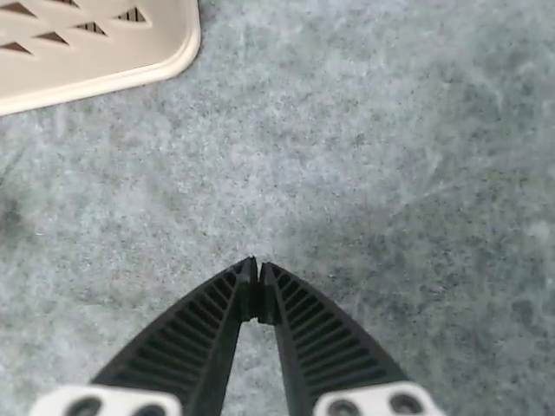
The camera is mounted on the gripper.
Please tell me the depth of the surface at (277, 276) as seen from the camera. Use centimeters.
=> 12.4 centimeters
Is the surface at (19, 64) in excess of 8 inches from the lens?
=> no
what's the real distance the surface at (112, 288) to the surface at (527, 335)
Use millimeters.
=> 152 millimeters
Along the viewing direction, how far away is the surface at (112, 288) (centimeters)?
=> 15.8 centimeters
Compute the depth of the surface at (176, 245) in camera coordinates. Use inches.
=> 6.2 inches
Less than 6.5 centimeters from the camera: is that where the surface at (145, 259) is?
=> no
